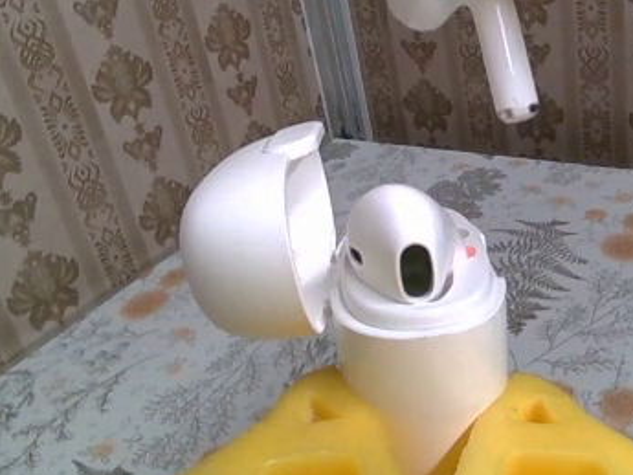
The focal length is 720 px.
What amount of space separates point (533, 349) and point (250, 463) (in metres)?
0.446

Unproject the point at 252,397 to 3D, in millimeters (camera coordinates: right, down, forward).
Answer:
(-42, 108, 516)

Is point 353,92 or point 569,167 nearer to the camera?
point 569,167

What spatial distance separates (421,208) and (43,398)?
0.545 meters

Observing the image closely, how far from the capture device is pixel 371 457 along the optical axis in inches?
2.80

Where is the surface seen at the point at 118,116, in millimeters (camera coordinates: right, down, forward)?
(-184, -115, 691)

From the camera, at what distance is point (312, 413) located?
82 mm

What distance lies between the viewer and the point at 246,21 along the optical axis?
792 mm

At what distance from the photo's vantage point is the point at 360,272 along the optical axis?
0.268ft

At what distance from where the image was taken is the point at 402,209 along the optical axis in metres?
0.079

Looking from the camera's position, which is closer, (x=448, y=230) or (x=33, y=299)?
(x=448, y=230)

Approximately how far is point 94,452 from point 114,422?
0.083 feet

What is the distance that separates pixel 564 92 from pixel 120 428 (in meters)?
0.532

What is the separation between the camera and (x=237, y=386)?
1.737 ft

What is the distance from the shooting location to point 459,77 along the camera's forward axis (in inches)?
31.88

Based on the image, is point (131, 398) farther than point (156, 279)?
No

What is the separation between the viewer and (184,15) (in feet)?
2.381

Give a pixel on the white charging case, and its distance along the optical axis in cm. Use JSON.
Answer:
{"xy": [419, 362], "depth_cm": 7.7}
